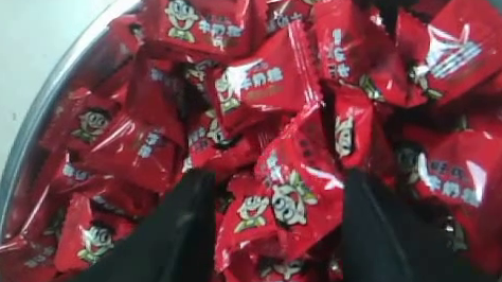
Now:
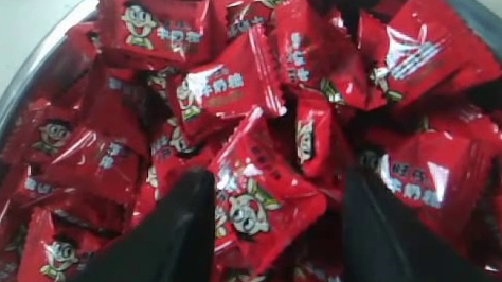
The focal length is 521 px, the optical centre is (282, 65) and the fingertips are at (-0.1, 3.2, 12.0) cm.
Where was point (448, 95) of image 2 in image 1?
[489, 96]
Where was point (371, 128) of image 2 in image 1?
[409, 126]
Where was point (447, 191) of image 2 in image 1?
[486, 190]
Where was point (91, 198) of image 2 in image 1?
[128, 186]
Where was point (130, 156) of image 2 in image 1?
[168, 146]
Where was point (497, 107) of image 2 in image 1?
out of view
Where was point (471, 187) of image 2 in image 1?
out of view
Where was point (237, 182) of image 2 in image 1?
[282, 172]
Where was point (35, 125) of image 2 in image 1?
[75, 113]
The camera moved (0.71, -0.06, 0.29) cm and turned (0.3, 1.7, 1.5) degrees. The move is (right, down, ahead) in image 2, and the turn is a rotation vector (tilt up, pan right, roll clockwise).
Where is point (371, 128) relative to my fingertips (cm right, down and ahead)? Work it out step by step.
Match in image 1: (409, 126)
Lens distortion: small
With the camera's turn undone = (409, 126) rotated by (-0.3, -1.7, -1.5) degrees = (394, 125)
Disparity in x = 394 - 371 = 23 px
Pixels from centre = 394 - 282 = 112 px
Depth = (focal length * move right - pixels from centre * move ahead) / disparity = (521 * 0.71 - 112 * 0.29) / 23 = (369.91 - 32.48) / 23 = 337.43 / 23 = 14.7 cm
Right of the camera = (x - centre x) * depth / focal length = (371 - 282) * 14.7 / 521 = 2.5 cm
Down from the camera = (y - centre y) * depth / focal length = (128 - 65) * 14.7 / 521 = 1.8 cm
From the fingertips = (right, down, depth) - fingertips = (2.5, 1.8, 14.7) - (-0.1, 3.2, 12.0) = (2.6, -1.4, 2.7) cm
Is that point where the fingertips would close? no
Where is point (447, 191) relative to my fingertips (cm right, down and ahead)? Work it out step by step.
Match in image 1: (486, 190)
Lens distortion: small
With the camera's turn undone = (486, 190) rotated by (-0.3, -1.7, -1.5) degrees = (472, 186)
Disparity in x = 472 - 447 = 25 px
Pixels from centre = 472 - 282 = 190 px
Depth = (focal length * move right - pixels from centre * move ahead) / disparity = (521 * 0.71 - 190 * 0.29) / 25 = (369.91 - 55.1) / 25 = 314.81 / 25 = 12.6 cm
Right of the camera = (x - centre x) * depth / focal length = (447 - 282) * 12.6 / 521 = 4.0 cm
Down from the camera = (y - centre y) * depth / focal length = (191 - 65) * 12.6 / 521 = 3.0 cm
From the fingertips = (right, down, depth) - fingertips = (4.0, 3.0, 12.6) - (-0.1, 3.2, 12.0) = (4.1, -0.2, 0.6) cm
Is that point where the fingertips would close? maybe
